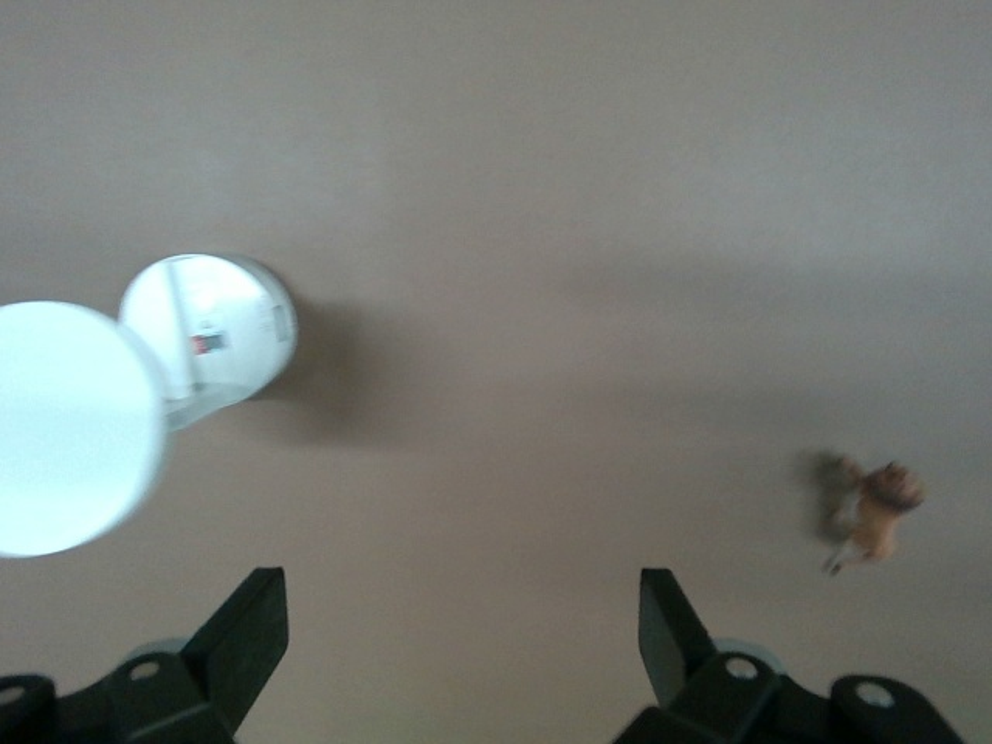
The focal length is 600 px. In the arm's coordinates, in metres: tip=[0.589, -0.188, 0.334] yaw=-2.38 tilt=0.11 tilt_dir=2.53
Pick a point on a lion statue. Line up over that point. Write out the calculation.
Lion statue: pixel (879, 504)
Going straight down, the gripper lands at: (479, 376)
Offset right in the picture: about 0.319 m
Offset up in the picture: about -0.104 m
Picture right, in the arm's axes = (cos(yaw), sin(yaw)) = (cos(-2.38), sin(-2.38)) = (-0.724, -0.690)
Picture up, in the arm's axes = (-sin(yaw), cos(yaw)) = (0.690, -0.724)
Move = offset right * picture right + offset up * picture up = 0.319 * (-0.724, -0.690) + (-0.104) * (0.690, -0.724) = (-0.303, -0.145) m
Goal = tip + move = (0.589, -0.188) + (-0.303, -0.145) = (0.286, -0.333) m
Length of the move = sqrt((-0.303)^2 + (-0.145)^2) = 0.336 m
Already lined up (within 0.02 m)? 0.336 >= 0.02, so no
